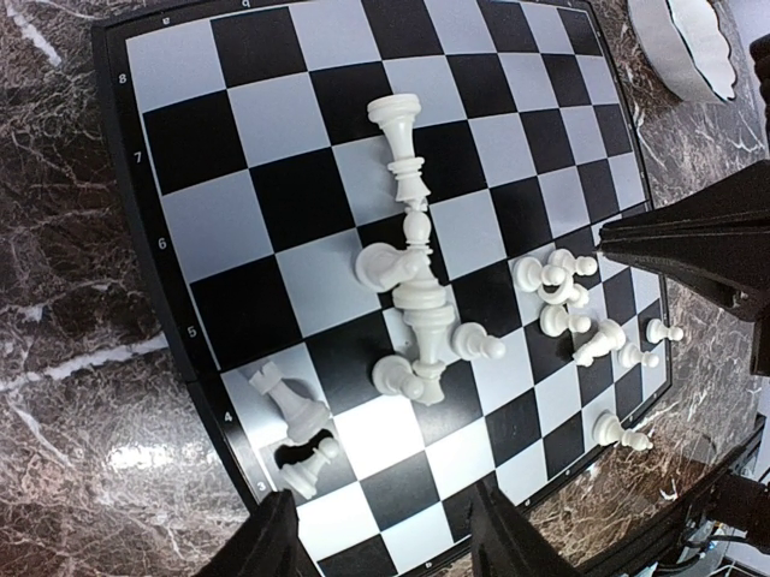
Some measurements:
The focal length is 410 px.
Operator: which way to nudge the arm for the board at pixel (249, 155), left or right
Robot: left
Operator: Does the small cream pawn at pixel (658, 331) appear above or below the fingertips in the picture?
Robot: Above.
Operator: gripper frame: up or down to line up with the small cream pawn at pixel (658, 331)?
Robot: down
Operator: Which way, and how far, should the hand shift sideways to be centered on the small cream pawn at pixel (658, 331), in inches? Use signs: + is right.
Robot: +7.0
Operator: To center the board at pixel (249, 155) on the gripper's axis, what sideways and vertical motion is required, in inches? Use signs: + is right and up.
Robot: (-1.8, +3.0)
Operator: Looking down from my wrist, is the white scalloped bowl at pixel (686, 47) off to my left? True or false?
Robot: False.
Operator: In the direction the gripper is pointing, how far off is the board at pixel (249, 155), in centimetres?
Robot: 7.9
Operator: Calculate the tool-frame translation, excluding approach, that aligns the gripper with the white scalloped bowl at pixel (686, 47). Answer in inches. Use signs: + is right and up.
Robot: (+8.7, +6.5)
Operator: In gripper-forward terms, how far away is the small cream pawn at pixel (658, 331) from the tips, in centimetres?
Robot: 13.0
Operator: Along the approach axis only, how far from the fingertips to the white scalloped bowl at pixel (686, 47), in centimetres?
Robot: 19.3
